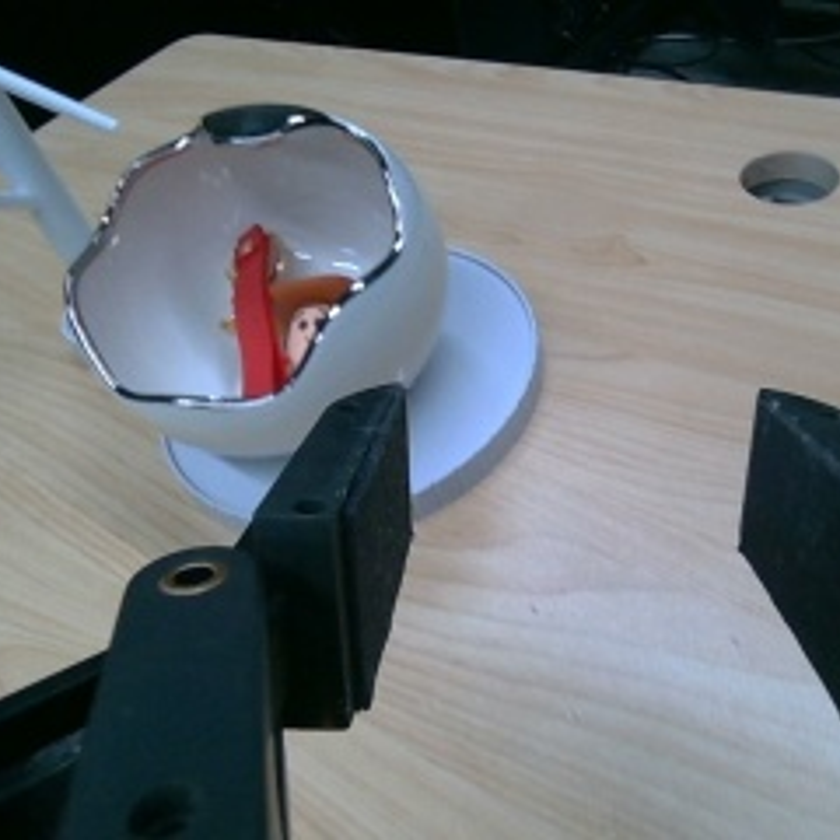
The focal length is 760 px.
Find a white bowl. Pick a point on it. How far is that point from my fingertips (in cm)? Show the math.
Where the fingertips would meet: pixel (577, 464), depth ≈ 11.2 cm
White bowl: pixel (278, 166), depth ≈ 31.7 cm
Ahead = object depth − fingertip depth = 31.7 − 11.2 = 20.5 cm
Right of the fingertips ≈ -10.9 cm
Down from the fingertips ≈ -11.2 cm
Total distance = √(ahead² + right² + down²) = √(20.5² + (-10.9)² + (-11.2)²) = 25.8 cm
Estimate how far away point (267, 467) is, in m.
0.30
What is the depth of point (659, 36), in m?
1.91
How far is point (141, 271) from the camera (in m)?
0.31
